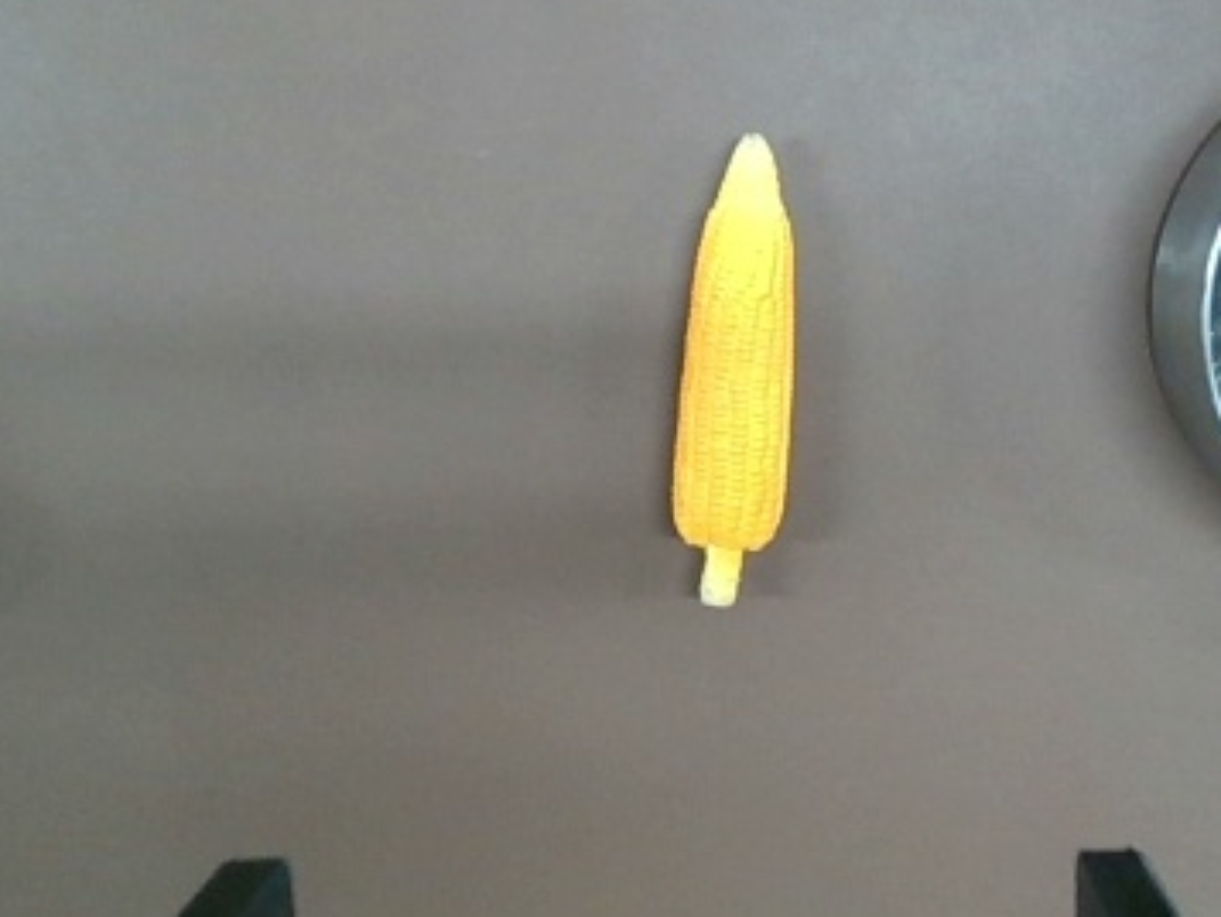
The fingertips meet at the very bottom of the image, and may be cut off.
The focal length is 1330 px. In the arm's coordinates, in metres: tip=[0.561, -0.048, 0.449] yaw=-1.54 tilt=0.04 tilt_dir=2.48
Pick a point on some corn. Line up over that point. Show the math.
Corn: at (737, 388)
Going straight down, the gripper lands at: (769, 389)
Offset right in the picture ≈ -0.014 m
Offset up in the picture ≈ 0.000 m
Picture right, in the arm's axes = (cos(yaw), sin(yaw)) = (cos(-1.54), sin(-1.54)) = (0.031, -1.000)
Picture up, in the arm's axes = (-sin(yaw), cos(yaw)) = (1.000, 0.031)
Move = offset right * picture right + offset up * picture up = -0.014 * (0.031, -1.000) + 0.000 * (1.000, 0.031) = (0.000, 0.014) m
Goal = tip + move = (0.561, -0.048) + (0.000, 0.014) = (0.561, -0.034) m
Length of the move = sqrt(0.000^2 + 0.014^2) = 0.014 m
Already lined up (within 0.02 m)? 0.014 < 0.02, so yes
